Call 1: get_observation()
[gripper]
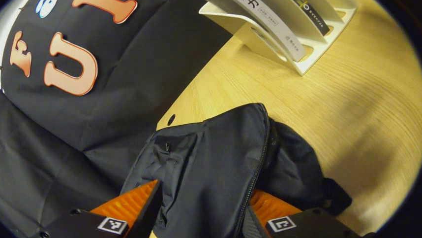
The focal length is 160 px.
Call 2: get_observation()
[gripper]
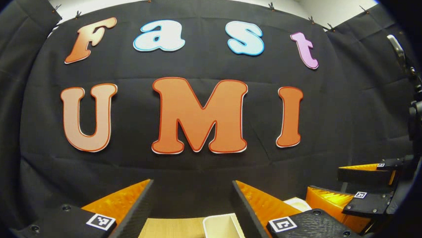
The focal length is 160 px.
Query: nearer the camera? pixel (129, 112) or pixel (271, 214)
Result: Closer: pixel (271, 214)
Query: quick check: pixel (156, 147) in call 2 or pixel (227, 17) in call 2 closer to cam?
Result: Pixel (156, 147) in call 2 is nearer the lens.
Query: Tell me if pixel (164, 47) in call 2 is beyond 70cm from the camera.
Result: No
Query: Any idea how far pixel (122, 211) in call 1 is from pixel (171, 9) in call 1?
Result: Just about 63.6cm.
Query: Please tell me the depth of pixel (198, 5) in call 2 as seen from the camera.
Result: 56.8cm, roughly.
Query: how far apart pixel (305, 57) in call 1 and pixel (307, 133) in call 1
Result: About 16.5cm.
